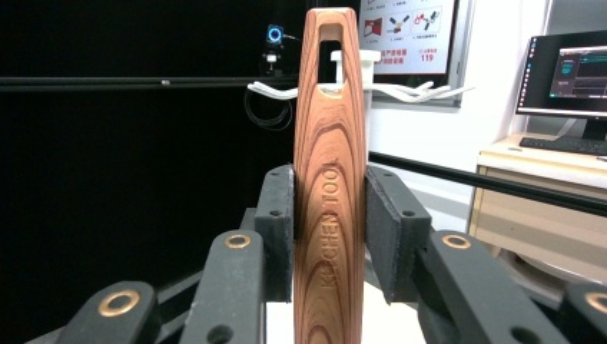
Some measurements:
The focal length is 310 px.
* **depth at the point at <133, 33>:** 106cm
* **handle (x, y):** <329, 178>
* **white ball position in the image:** not found
